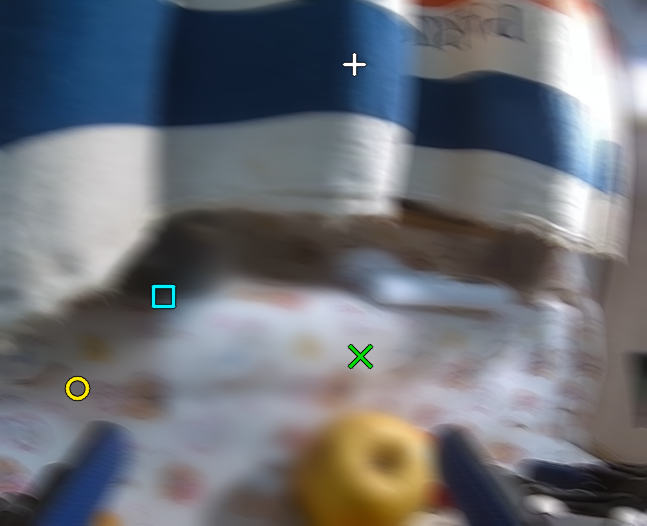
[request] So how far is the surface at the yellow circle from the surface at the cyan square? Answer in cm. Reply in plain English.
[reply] ~8.0 cm
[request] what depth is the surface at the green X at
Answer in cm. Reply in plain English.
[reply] That's 24.8 cm.
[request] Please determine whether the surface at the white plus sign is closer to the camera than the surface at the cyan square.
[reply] yes
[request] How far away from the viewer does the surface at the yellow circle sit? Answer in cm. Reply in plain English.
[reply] It's 16.9 cm away.
